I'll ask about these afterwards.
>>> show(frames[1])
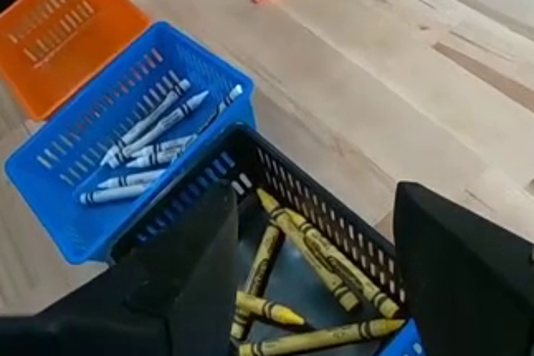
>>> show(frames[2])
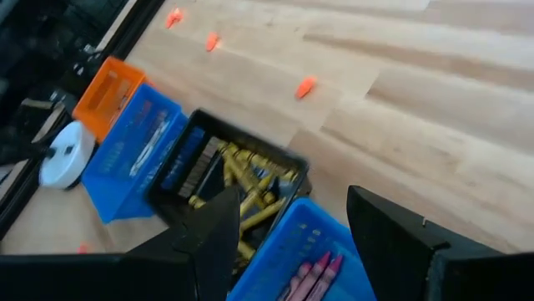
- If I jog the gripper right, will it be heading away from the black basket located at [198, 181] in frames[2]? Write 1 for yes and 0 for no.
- 1
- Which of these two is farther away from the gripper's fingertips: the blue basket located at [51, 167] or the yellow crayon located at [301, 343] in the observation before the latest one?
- the blue basket
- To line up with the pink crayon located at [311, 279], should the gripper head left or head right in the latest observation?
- right
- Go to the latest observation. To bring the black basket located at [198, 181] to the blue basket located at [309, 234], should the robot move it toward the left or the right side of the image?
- right
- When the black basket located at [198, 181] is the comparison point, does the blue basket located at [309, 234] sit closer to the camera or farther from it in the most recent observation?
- closer
